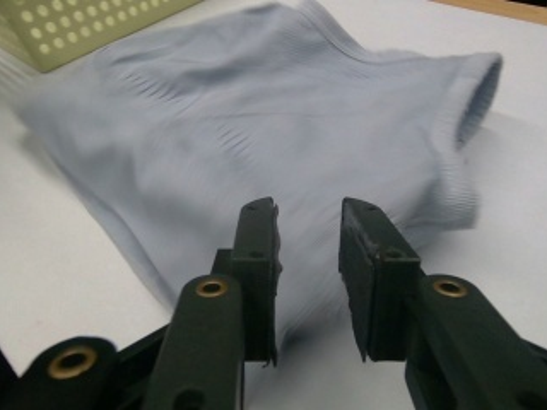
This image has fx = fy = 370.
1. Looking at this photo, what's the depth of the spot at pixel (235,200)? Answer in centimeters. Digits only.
22.0
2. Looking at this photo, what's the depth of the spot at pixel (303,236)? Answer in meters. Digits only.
0.193
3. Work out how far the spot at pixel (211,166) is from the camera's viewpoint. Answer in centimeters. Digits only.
23.7
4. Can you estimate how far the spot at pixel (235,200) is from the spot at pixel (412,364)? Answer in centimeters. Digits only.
16.0
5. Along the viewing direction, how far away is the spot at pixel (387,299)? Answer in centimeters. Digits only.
7.6
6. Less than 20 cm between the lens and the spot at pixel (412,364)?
Yes.
